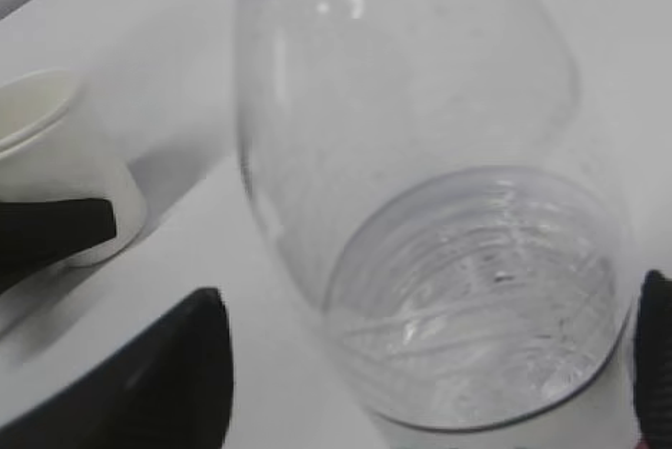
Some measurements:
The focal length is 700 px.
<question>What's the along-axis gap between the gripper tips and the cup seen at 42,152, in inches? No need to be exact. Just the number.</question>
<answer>9</answer>
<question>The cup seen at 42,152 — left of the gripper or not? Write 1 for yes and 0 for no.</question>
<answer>1</answer>
